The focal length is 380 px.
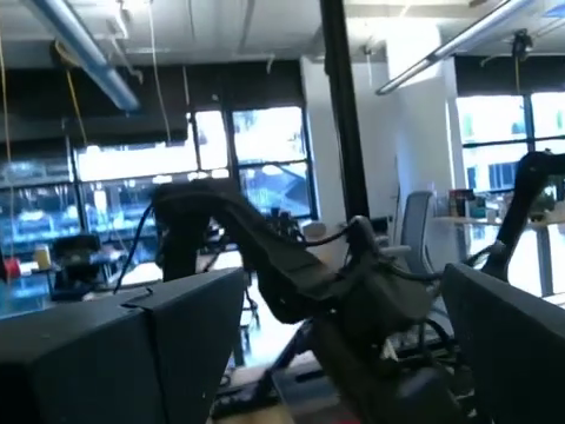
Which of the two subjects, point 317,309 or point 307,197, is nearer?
point 317,309

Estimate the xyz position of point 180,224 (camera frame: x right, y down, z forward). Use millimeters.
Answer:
(-145, 18, 558)

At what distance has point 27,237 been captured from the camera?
3.952 meters

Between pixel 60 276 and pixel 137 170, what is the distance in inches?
51.94

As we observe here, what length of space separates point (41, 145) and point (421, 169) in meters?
4.271

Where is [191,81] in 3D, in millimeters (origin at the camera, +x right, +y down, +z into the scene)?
(-1037, -1493, 4458)

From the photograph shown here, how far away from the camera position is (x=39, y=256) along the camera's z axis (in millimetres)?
3514

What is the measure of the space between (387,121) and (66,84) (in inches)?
145.51

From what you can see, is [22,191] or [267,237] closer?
[267,237]

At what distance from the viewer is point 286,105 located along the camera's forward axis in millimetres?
4736

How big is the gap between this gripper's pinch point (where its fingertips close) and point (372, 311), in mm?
243

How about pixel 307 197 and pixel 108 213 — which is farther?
pixel 307 197

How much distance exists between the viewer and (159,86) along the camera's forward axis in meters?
4.333

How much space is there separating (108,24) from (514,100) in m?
4.894

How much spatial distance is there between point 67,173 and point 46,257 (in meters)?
0.967

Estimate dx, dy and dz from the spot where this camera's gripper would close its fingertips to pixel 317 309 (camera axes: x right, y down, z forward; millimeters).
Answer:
(17, 75, 264)

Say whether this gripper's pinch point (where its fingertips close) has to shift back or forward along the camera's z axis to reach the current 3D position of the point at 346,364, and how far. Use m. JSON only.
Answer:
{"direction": "forward", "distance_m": 0.242}

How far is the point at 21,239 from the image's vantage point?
3924 mm

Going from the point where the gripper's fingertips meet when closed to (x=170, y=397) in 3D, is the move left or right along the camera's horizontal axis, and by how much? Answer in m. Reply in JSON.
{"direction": "left", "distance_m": 0.036}

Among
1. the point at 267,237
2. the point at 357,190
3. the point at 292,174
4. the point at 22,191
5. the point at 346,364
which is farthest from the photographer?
the point at 292,174

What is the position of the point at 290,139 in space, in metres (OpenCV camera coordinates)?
(0.105, -0.897, 4.750)

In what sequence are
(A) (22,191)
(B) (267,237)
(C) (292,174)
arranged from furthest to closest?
1. (C) (292,174)
2. (A) (22,191)
3. (B) (267,237)

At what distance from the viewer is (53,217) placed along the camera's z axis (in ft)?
13.199

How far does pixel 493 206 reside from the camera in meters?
3.535

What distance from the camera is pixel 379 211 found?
5012mm

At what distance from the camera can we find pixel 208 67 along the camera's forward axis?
4521 millimetres

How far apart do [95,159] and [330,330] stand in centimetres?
432.0
